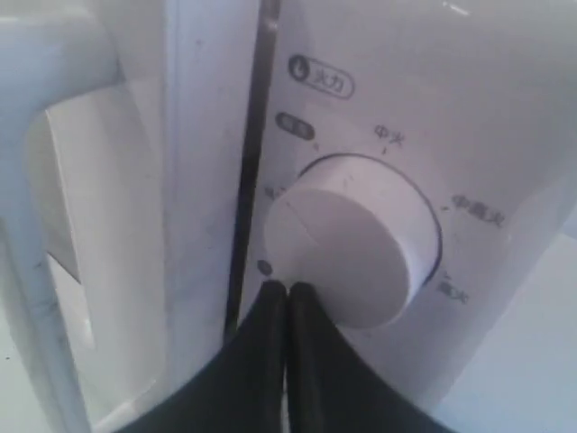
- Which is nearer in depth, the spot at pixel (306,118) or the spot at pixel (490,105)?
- The spot at pixel (490,105) is closest.
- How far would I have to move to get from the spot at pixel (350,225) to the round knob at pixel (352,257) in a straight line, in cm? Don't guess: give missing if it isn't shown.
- 0.8 centimeters
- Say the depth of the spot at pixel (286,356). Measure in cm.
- 9.9 centimeters, roughly.
